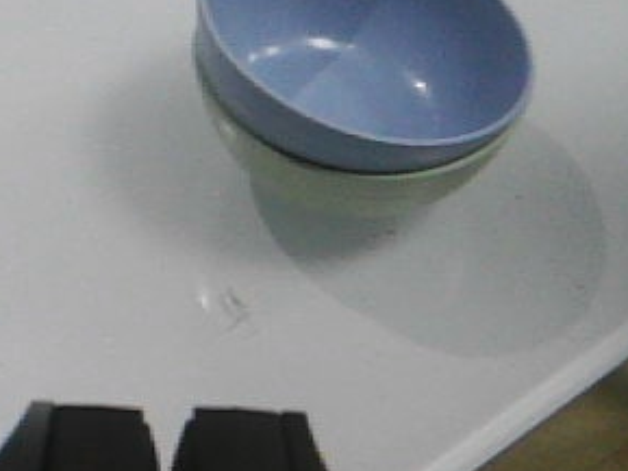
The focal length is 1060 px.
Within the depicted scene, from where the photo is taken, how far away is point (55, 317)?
1.346 ft

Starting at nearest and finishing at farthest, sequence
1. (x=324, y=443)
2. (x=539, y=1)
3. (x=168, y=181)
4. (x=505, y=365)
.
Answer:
(x=324, y=443) < (x=505, y=365) < (x=168, y=181) < (x=539, y=1)

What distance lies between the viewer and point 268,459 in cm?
10.5

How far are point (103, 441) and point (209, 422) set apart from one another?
0.038ft

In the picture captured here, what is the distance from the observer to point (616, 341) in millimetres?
433

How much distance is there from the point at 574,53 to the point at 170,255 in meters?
0.228

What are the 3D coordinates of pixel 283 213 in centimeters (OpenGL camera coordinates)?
(-1.3, 0.9, -45.4)

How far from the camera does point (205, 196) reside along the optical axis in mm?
455

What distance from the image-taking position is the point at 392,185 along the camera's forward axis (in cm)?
39.8

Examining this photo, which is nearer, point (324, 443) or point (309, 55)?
point (324, 443)

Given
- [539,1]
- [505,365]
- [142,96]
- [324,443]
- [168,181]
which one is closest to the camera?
[324,443]

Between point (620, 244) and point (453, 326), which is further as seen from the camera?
point (620, 244)

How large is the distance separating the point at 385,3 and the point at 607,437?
939 mm

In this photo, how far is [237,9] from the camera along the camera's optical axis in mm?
447

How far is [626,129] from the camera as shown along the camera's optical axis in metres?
0.505

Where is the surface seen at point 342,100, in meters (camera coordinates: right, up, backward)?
(0.012, 0.059, -0.475)

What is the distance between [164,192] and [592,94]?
206 mm

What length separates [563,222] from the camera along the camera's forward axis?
46.8 cm

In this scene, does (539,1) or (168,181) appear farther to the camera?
(539,1)

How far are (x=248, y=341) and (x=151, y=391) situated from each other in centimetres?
4.4

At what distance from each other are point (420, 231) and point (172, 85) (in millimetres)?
135

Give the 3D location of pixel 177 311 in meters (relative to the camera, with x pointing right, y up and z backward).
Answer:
(-0.054, -0.030, -0.418)

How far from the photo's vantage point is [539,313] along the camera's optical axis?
0.437m
